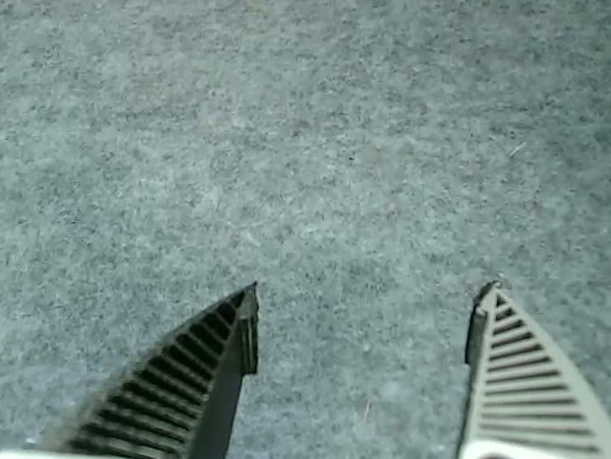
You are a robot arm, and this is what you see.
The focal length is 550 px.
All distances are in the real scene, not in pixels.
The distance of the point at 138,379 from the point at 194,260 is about 9 cm.
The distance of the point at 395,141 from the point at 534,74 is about 5 cm.
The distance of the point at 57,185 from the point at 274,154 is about 8 cm.
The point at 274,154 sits 20 cm from the camera.
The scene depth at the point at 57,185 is 21 cm.
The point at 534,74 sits 19 cm from the camera.
